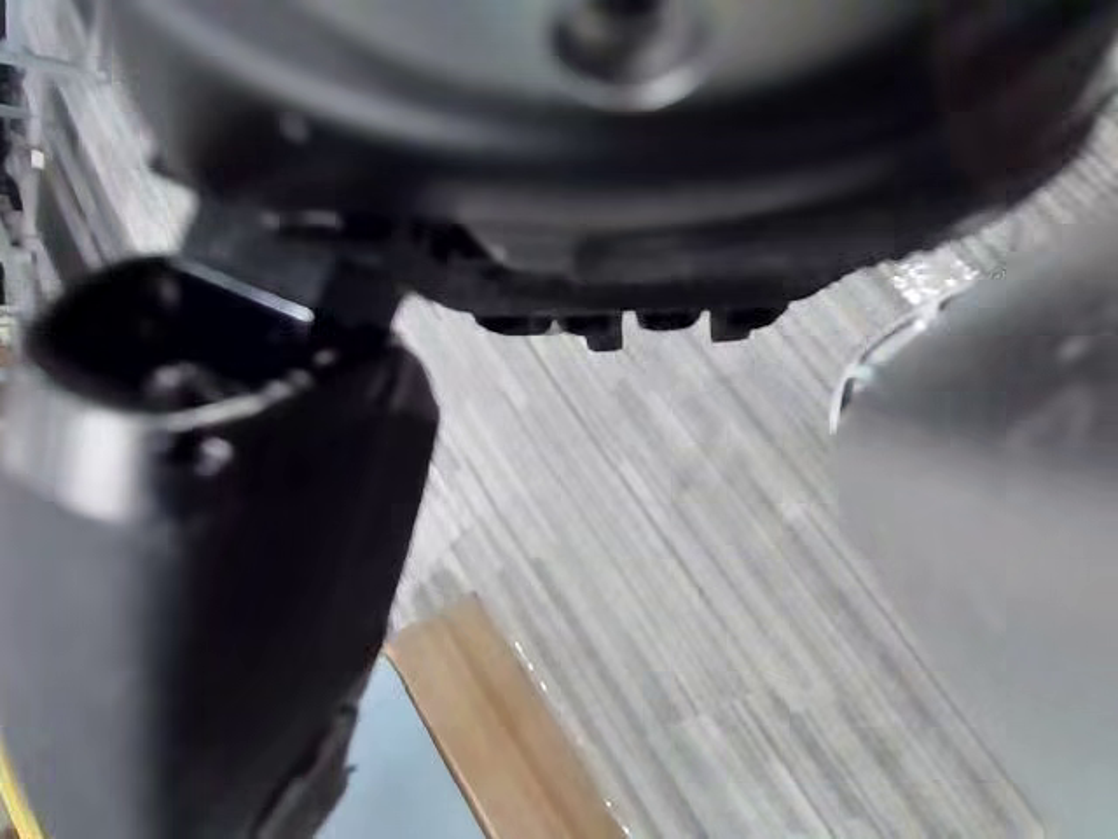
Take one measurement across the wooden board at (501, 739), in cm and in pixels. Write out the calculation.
Actual span ≈ 21.4 cm
Endpoints: (450, 769), (547, 713)
Span in pixels = √((547 − 450)² + (769 − 713)²) = 112 px
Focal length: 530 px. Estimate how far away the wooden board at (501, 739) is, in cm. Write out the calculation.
Distance = focal length × actual span / span in pixels = 530 × 21.4 / 112 = 101.3 cm
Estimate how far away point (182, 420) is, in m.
0.046
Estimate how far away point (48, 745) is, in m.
0.051
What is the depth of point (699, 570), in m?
0.836
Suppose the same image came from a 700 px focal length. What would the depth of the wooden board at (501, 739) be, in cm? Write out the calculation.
Distance = focal length × actual span / span in pixels = 700 × 21.4 / 112 = 133.7 cm
